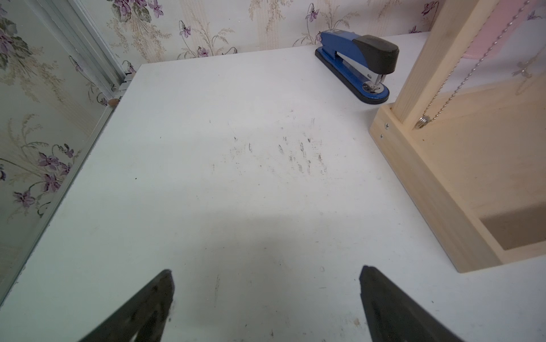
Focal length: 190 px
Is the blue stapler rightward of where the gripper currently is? Yes.
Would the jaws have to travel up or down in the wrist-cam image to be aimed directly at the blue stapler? It has to go up to point at the blue stapler.
